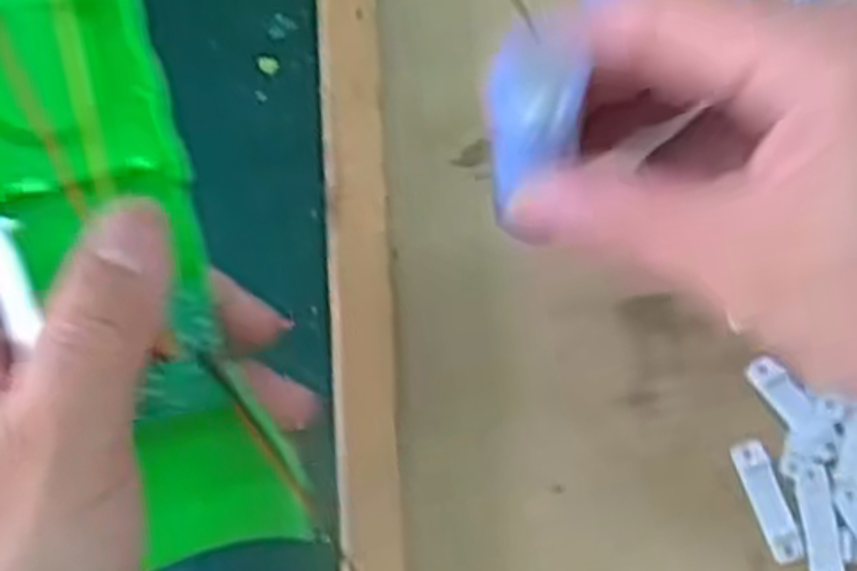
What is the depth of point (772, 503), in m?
0.366
